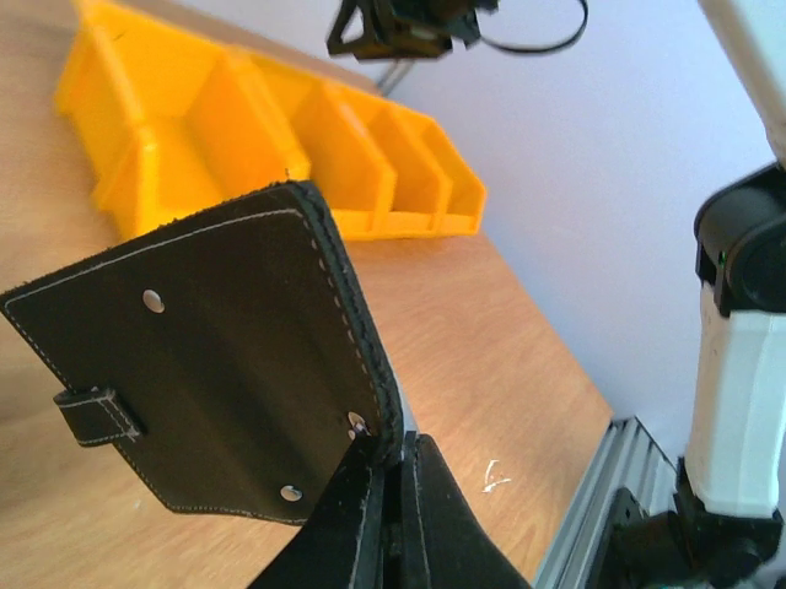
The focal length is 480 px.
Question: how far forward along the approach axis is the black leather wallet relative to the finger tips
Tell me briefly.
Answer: 0.025 m in the pointing direction.

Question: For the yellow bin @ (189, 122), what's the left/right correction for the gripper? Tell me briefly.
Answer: About 0.183 m to the left.

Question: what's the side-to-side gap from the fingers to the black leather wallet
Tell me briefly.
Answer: Approximately 0.043 m to the left.

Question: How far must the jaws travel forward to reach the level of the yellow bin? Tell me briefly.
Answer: 0.372 m along the approach axis.

